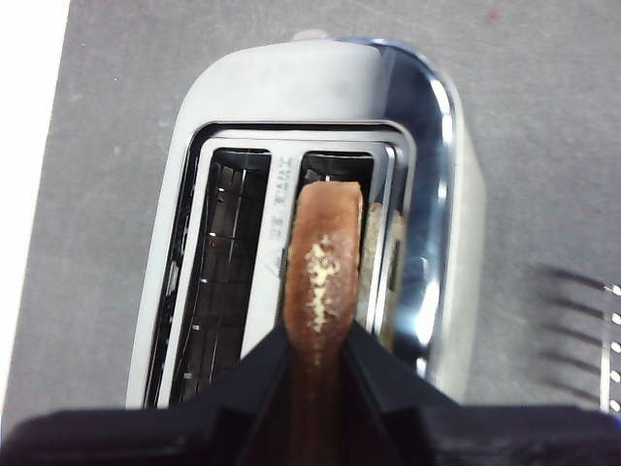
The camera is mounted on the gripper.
How far is the spot at (265, 366) from me, looking through this camera? (Unit: inches) A rough figure will do. Just the number. -> 4
What distance separates the toaster at (291, 97) from the spot at (553, 105)? (Unit: inches) A rough figure will do. Just the number. -> 9
What is the distance between the camera and the spot at (143, 142)? (Unit: inches) A rough figure will do. Just the number. -> 20
If I'm looking through this camera, how far away is the toaster at (291, 97)? (Unit: inches) A rough figure will do. Just the number. -> 8
how far away is the spot at (534, 274) from the camera in this shot
(Unit: inches) A rough figure will do. Just the number. -> 13
